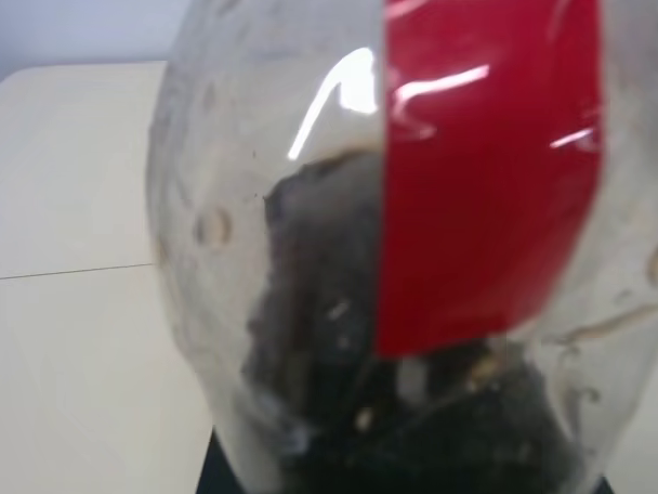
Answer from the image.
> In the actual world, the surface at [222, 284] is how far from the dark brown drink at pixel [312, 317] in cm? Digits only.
2.5
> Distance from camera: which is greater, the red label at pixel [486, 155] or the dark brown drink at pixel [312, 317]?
red label
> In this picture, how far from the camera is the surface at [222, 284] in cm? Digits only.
10.9
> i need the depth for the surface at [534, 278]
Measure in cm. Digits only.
11.9
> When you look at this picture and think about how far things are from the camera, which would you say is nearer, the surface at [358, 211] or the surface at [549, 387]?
surface at [549, 387]
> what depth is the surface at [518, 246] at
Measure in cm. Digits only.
12.4
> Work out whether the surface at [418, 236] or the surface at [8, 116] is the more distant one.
surface at [8, 116]
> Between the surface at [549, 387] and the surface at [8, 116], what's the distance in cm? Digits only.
44.9
